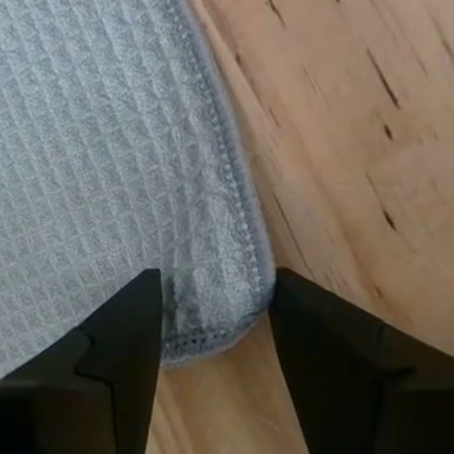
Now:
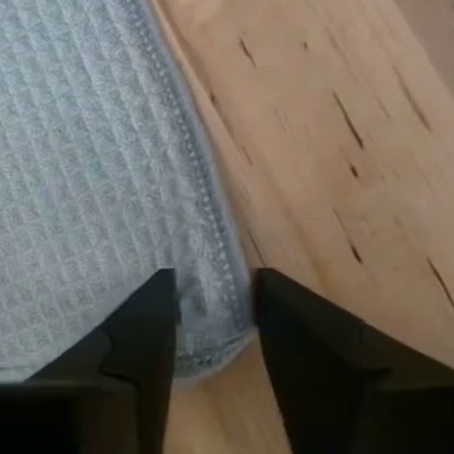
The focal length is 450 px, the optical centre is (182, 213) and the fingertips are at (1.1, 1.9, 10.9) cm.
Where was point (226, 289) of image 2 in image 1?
[246, 261]
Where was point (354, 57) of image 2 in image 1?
[390, 9]
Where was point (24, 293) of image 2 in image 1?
[43, 265]
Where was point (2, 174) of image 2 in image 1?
[21, 144]
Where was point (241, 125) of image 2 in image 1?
[268, 86]
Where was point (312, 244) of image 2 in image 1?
[342, 209]
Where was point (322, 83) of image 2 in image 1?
[355, 39]
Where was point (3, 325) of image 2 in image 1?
[23, 296]
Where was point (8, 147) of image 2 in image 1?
[28, 117]
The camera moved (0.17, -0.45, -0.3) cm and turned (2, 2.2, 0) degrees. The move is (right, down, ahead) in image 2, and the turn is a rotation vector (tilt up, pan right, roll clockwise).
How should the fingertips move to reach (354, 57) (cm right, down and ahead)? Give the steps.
Same point in image 1: (390, 9)
Lens distortion: small
With the camera's turn undone = (390, 9) rotated by (-2, -2.2, 0) degrees = (366, 31)
Shift in y = 31 - 57 = -26 px
Pixels from centre = 31 - 213 = -182 px
Depth = (focal length * move down - pixels from centre * move ahead) / shift = (450 * (-0.45) - (-182) * (-0.3)) / (-26) = (-202.5 - 54.6) / (-26) = -257.1 / (-26) = 9.9 cm
Right of the camera = (x - centre x) * depth / focal length = (354 - 182) * 9.9 / 450 = 3.8 cm
Down from the camera = (y - centre y) * depth / focal length = (57 - 213) * 9.9 / 450 = -3.4 cm
Offset = (right, down, depth) - fingertips = (3.8, -3.4, 9.9) - (1.1, 1.9, 10.9) = (2.7, -5.3, -1.0) cm
Is that point where the fingertips would close? no
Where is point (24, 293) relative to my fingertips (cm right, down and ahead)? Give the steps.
Same point in image 1: (43, 265)
Lens distortion: small, but there's too little parallax to triangulate reliably
Depth: about 14.1 cm
Right of the camera = (x - centre x) * depth / focal length = (24 - 182) * 14.1 / 450 = -5.0 cm
Down from the camera = (y - centre y) * depth / focal length = (293 - 213) * 14.1 / 450 = 2.5 cm
Offset = (right, down, depth) - fingertips = (-5.0, 2.5, 14.1) - (1.1, 1.9, 10.9) = (-6.1, 0.6, 3.2) cm
Is that point where the fingertips would close? no
